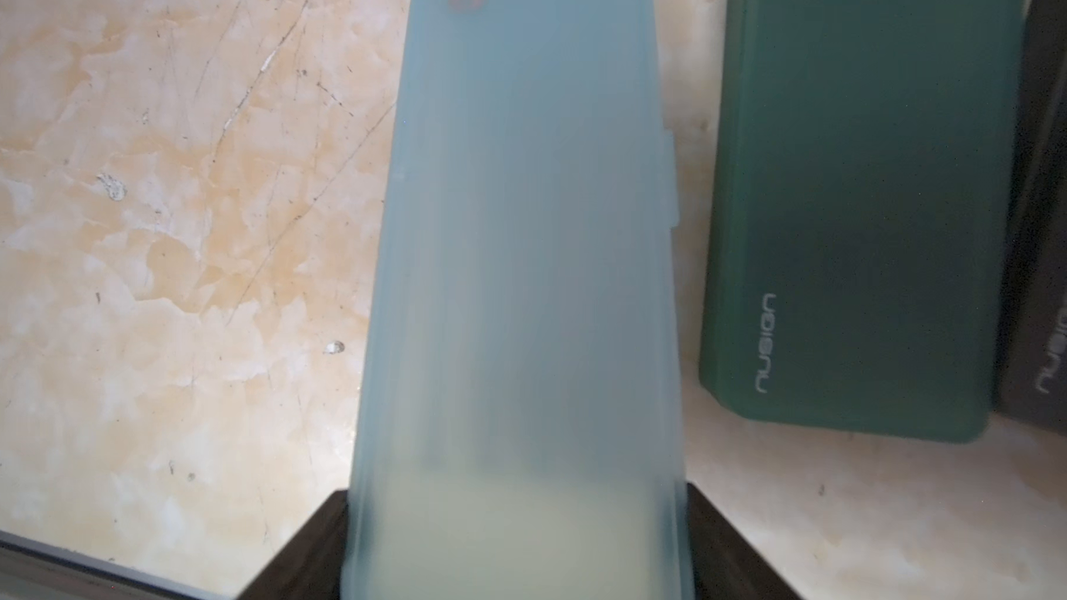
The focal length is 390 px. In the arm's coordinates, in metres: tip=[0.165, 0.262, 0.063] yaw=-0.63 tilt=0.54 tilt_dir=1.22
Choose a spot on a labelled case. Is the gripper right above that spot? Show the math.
Labelled case: pixel (873, 49)
Going straight down, the gripper lands at: (533, 445)
Error right in the image ≈ 0.099 m
Error up in the image ≈ 0.118 m
Image right, in the arm's axes = (cos(yaw), sin(yaw)) = (cos(-0.63), sin(-0.63)) = (0.808, -0.589)
Image up, in the arm's axes = (-sin(yaw), cos(yaw)) = (0.589, 0.808)
Move = error right × image right + error up × image up = 0.099 × (0.808, -0.589) + 0.118 × (0.589, 0.808) = (0.149, 0.037) m
Goal = tip + move = (0.165, 0.262) + (0.149, 0.037) = (0.314, 0.299) m
Distance to move = √(0.149² + 0.037²) = 0.154 m
Lined up (within 0.02 m)? 0.154 ≥ 0.02, so no
